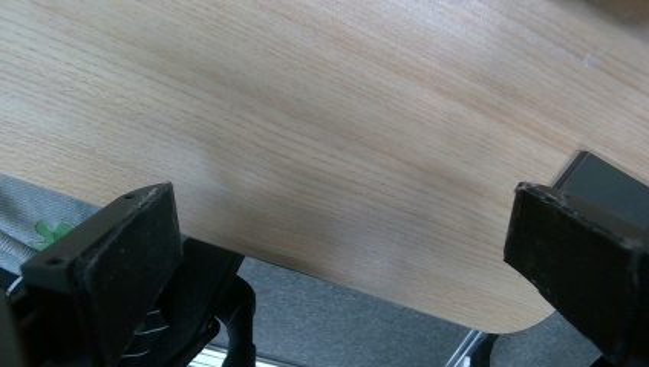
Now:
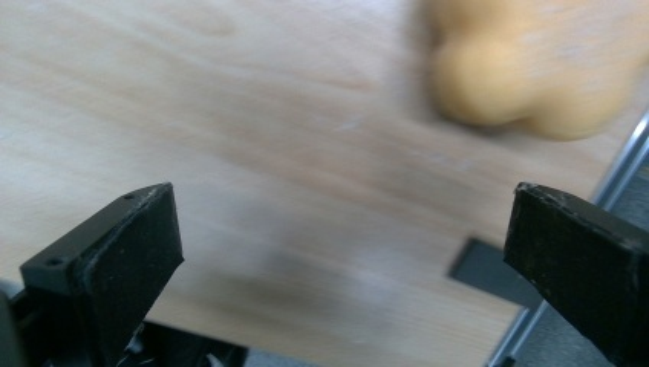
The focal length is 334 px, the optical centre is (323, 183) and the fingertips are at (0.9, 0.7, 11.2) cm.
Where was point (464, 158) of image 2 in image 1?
[588, 52]
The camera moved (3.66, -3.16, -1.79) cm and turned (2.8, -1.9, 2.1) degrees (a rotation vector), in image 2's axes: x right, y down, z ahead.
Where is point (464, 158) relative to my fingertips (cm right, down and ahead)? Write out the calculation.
Same point in image 1: (588, 52)
Lens distortion: small
Without the rotation = (588, 52) rotated by (-2.8, 1.9, -2.1) degrees = (597, 57)
Parallax in x = 597 - 464 = 133 px
Pixels from centre = 597 - 323 = 274 px
Depth = (focal length · move right - pixels from centre · move ahead) / parallax = (334 · 3.66 - 274 · (-1.79)) / 133 = (1222.44 - (-490.46)) / 133 = 1712.9 / 133 = 12.9 cm
Right of the camera = (x - centre x) · depth / focal length = (464 - 323) · 12.9 / 334 = 5.4 cm
Down from the camera = (y - centre y) · depth / focal length = (158 - 183) · 12.9 / 334 = -1.0 cm
Offset = (right, down, depth) - fingertips = (5.4, -1.0, 12.9) - (0.9, 0.7, 11.2) = (4.5, -1.7, 1.7) cm
Between the fingers? no
